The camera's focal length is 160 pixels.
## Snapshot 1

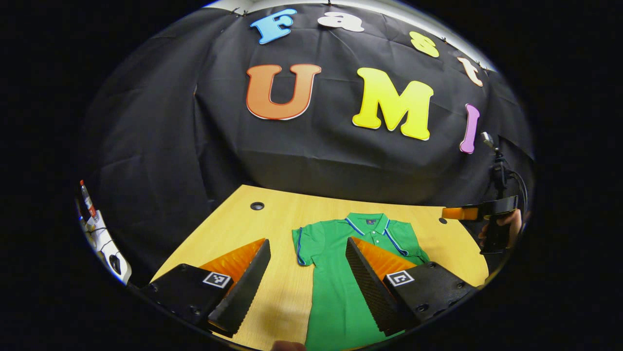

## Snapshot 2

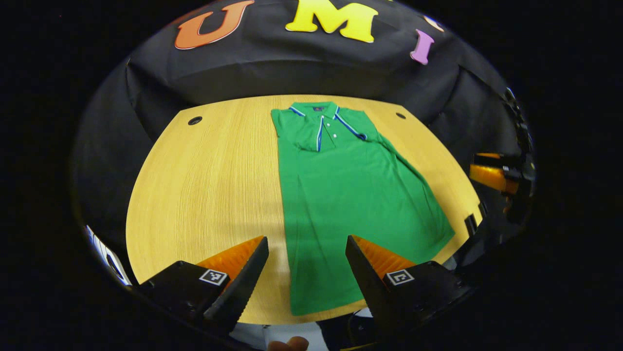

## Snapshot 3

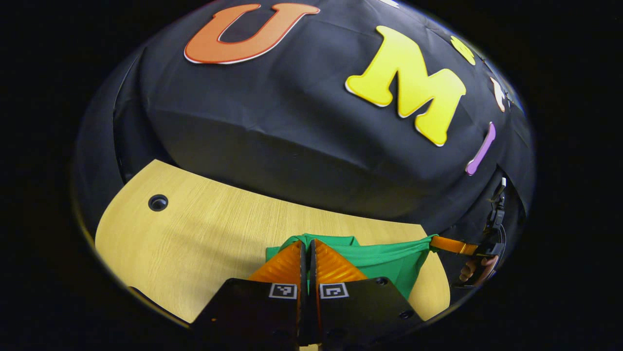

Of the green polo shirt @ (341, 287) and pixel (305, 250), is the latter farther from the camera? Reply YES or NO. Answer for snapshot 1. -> YES.
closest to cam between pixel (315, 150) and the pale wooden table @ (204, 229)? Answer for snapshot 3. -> The pale wooden table @ (204, 229), I think.
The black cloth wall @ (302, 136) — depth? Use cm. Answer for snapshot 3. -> About 31 cm.
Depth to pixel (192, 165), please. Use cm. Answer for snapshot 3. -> I'd say 33 cm.
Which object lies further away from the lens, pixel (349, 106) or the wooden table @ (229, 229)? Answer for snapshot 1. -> Farther: pixel (349, 106)
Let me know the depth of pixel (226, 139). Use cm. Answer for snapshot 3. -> 30 cm from the camera.
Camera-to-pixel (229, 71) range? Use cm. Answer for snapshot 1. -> Roughly 44 cm from the viewpoint.
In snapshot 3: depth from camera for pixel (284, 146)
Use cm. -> The camera is 32 cm from pixel (284, 146).
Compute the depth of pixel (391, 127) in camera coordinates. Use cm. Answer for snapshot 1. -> Roughly 51 cm.
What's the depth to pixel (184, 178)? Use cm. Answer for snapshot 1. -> Approximately 51 cm.
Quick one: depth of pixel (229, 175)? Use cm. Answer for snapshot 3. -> That's 36 cm.
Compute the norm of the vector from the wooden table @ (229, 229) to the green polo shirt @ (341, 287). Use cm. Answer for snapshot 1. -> They're about 36 cm apart.
